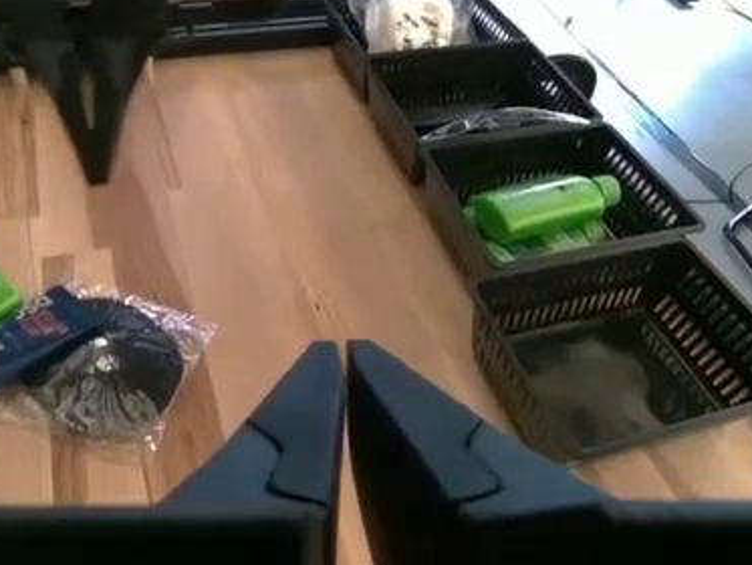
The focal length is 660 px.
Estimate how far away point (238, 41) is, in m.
0.60
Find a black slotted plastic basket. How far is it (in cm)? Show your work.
Location: (628, 358)
Endpoints: (490, 381), (751, 310)
Size in the image = √((751 − 490)² + (381 − 310)²) = 270 px
True size ≈ 15.3 cm
Distance = focal length × true size ÷ size in the image = 660 × 15.3 ÷ 270 = 37.4 cm
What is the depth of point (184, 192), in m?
0.47
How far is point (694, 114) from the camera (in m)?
2.13
